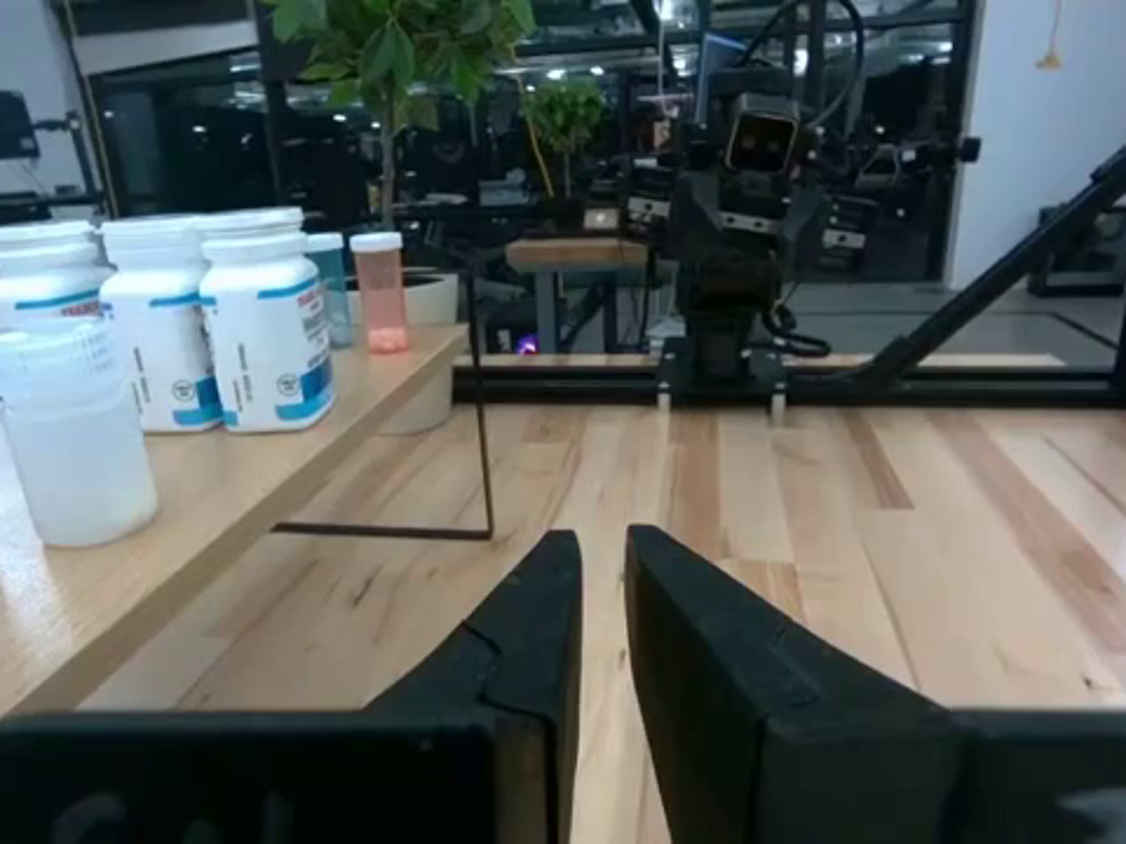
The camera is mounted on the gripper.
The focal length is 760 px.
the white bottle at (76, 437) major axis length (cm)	6.5
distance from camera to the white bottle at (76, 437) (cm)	21.0
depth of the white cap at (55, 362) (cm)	20.3
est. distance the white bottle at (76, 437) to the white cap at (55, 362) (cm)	2.1
